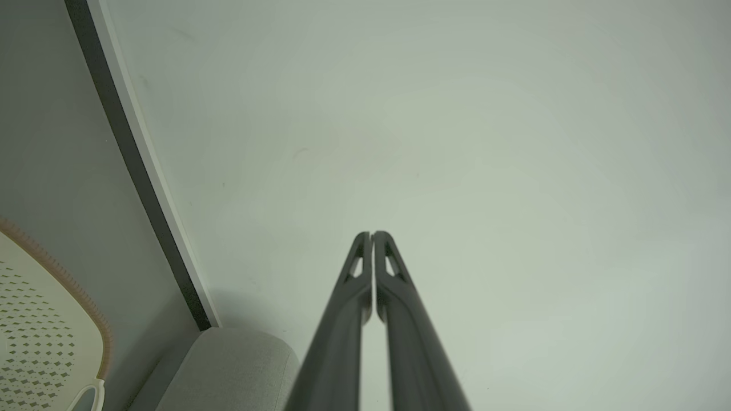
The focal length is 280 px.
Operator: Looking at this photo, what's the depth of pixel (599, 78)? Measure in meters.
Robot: 0.48 meters.
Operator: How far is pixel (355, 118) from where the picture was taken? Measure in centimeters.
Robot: Close to 53 centimeters.
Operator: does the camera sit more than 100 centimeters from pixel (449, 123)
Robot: No
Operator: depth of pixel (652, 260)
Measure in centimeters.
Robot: Approximately 66 centimeters.
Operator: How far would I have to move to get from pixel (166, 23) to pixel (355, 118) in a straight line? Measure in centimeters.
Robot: It comes to 35 centimeters.
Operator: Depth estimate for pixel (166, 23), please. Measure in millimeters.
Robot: Somewhere near 446 millimeters.
